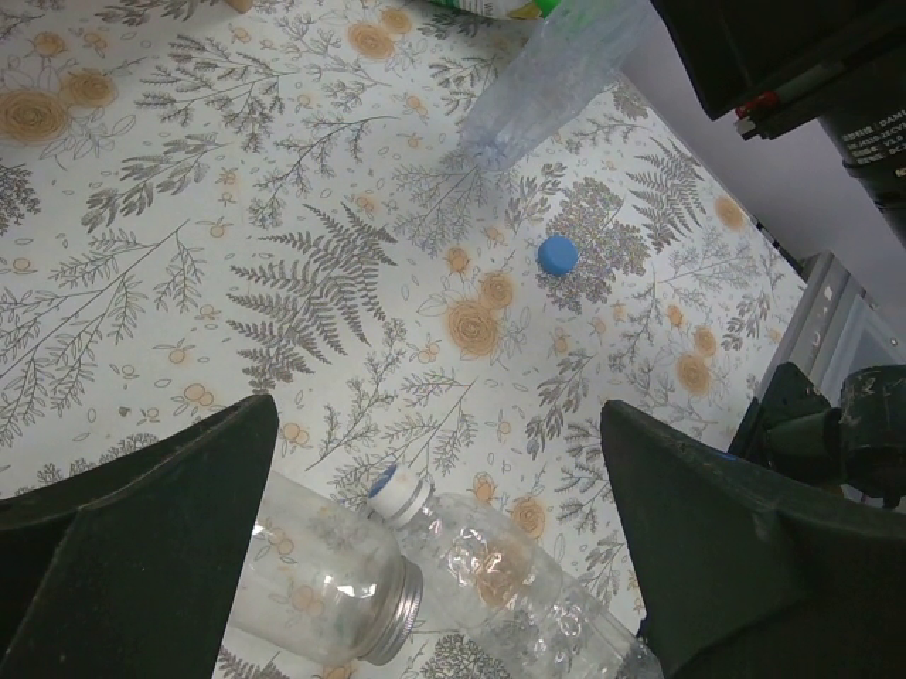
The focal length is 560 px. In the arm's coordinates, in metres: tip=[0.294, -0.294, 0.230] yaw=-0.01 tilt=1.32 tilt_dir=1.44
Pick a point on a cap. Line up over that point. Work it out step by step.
Cap: at (558, 255)
Where the gripper would land: (298, 502)
Gap right in the picture ≈ 0.190 m
Gap up in the picture ≈ 0.210 m
Picture right, in the arm's axes = (cos(yaw), sin(yaw)) = (cos(-0.01), sin(-0.01)) = (1.000, -0.010)
Picture up, in the arm's axes = (-sin(yaw), cos(yaw)) = (0.010, 1.000)
Move = gap right × picture right + gap up × picture up = 0.190 × (1.000, -0.010) + 0.210 × (0.010, 1.000) = (0.192, 0.208) m
Target = tip + move = (0.294, -0.294) + (0.192, 0.208) = (0.486, -0.086) m
Length of the move = √(0.192² + 0.208²) = 0.283 m
Already lined up (within 0.02 m)? 0.283 ≥ 0.02, so no
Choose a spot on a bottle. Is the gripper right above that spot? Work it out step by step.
Bottle: at (501, 587)
Where the gripper would land: (298, 502)
Gap right in the picture ≈ 0.137 m
Gap up in the picture ≈ -0.044 m
Picture right, in the arm's axes = (cos(yaw), sin(yaw)) = (cos(-0.01), sin(-0.01)) = (1.000, -0.010)
Picture up, in the arm's axes = (-sin(yaw), cos(yaw)) = (0.010, 1.000)
Move = gap right × picture right + gap up × picture up = 0.137 × (1.000, -0.010) + (-0.044) × (0.010, 1.000) = (0.137, -0.045) m
Target = tip + move = (0.294, -0.294) + (0.137, -0.045) = (0.431, -0.339) m
Length of the move = √(0.137² + (-0.045)²) = 0.144 m
Lined up (within 0.02 m)? 0.144 ≥ 0.02, so no
